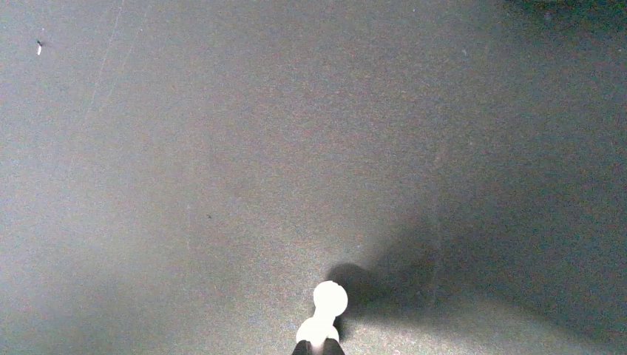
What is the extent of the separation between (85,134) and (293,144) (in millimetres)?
146

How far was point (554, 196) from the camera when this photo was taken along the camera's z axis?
0.298ft

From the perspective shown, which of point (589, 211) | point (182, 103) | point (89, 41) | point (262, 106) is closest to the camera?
point (589, 211)

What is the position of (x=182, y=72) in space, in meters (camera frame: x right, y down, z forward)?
(-0.062, -0.051, 0.154)

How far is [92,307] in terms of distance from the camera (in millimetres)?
200

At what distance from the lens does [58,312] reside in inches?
8.64

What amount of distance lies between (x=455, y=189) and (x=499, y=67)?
39 mm

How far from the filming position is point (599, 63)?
85 mm

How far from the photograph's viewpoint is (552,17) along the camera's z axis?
0.089m

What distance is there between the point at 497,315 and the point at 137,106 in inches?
7.29

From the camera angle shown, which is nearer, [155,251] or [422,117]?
[422,117]

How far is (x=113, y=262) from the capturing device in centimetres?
18.7

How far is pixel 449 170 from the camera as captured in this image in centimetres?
10.3

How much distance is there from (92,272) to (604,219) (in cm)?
24.8

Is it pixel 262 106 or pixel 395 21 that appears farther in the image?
pixel 262 106

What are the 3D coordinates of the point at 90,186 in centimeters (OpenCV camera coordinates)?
(-13.4, 0.5, 19.4)

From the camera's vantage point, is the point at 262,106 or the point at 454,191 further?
the point at 262,106

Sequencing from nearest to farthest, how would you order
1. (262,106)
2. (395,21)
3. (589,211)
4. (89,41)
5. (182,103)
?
1. (589,211)
2. (395,21)
3. (262,106)
4. (182,103)
5. (89,41)

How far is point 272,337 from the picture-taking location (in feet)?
0.453

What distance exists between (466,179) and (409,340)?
59mm

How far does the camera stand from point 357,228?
118 millimetres

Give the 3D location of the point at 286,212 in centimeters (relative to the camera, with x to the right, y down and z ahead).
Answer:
(-1.0, 1.4, 13.2)

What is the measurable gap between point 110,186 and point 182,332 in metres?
0.092
